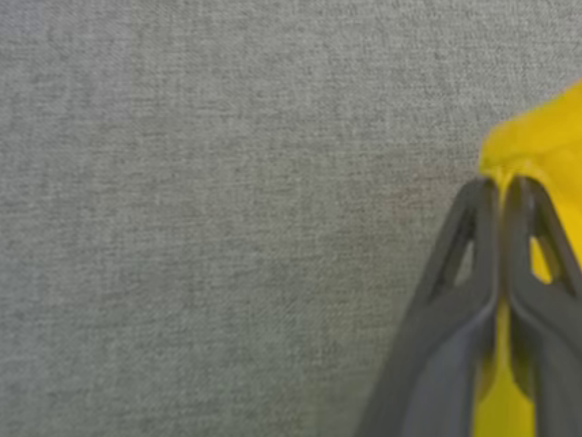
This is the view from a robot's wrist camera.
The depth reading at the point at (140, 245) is 14.4 cm.
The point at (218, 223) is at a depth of 14.4 cm.
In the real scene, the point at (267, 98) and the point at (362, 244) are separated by 3.9 cm, point to point.
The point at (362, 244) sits 14.1 cm from the camera.
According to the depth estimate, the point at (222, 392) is 13.7 cm from the camera.
